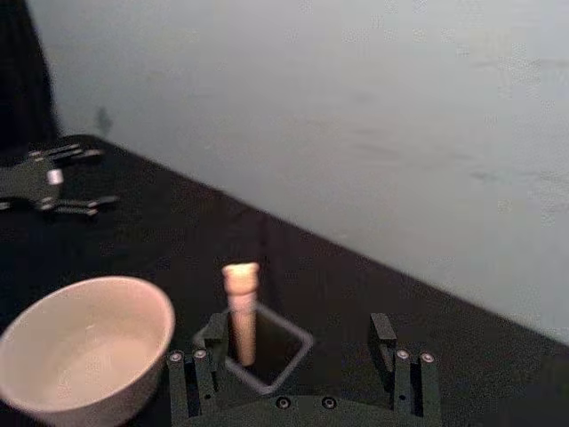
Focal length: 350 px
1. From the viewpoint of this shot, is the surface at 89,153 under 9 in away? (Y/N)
N.
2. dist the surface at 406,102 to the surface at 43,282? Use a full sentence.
Measured point to point, the surface at 406,102 and the surface at 43,282 are 19.3 in apart.
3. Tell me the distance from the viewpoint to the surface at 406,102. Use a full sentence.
In camera coordinates, the surface at 406,102 has a depth of 16.1 in.
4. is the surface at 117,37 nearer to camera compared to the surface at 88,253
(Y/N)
N.
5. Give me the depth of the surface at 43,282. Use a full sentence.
The estimated depth of the surface at 43,282 from the camera is 16.8 in.
